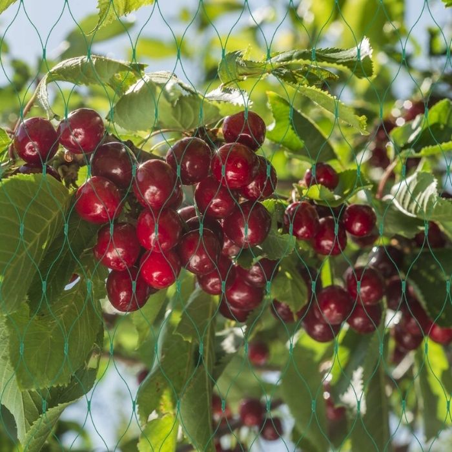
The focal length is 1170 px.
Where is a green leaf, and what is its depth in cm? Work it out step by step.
Location: (170, 104)
Opposite edges: (113, 108), (245, 102)
Size in pixels = √((245 - 113)² + (108 - 102)²) = 132 px
Physical size ≈ 6.2 cm
Distance from the camera = focal length · physical size / size in pixels = 1170 · 6.2 / 132 = 55.0 cm
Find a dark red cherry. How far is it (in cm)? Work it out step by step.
Location: (234, 165)
Opposite edges: (211, 165), (258, 166)
Size in pixels = √((258 - 211)² + (166 - 165)²) = 47 px
Physical size ≈ 2.2 cm
Distance from the camera = focal length · physical size / size in pixels = 1170 · 2.2 / 47 = 54.8 cm
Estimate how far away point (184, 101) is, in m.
0.551
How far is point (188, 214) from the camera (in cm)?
58.3
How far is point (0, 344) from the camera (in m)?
0.569
